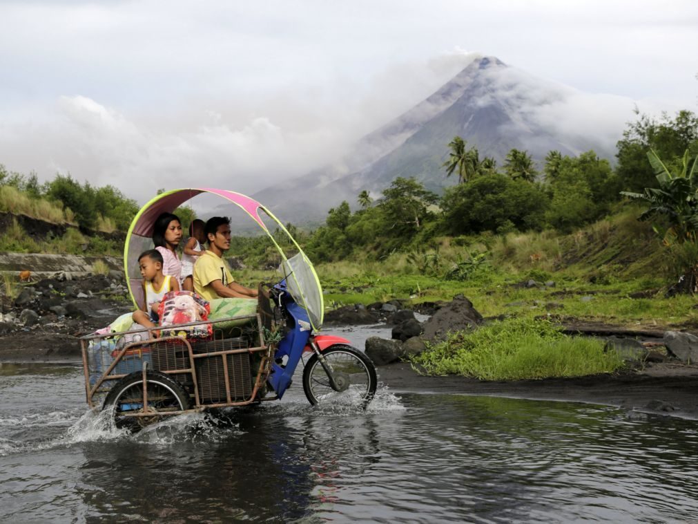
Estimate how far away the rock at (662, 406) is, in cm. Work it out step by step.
Edge pixels: (644, 406), (676, 409)
Real size ≈ 36.5 cm
Size in the image = sqrt((676 - 644)^2 + (409 - 406)^2) = 32 px
Focal length ≈ 660 px
Depth = focal length * real size / size in the image = 660 * 36.5 / 32 = 752.8 cm
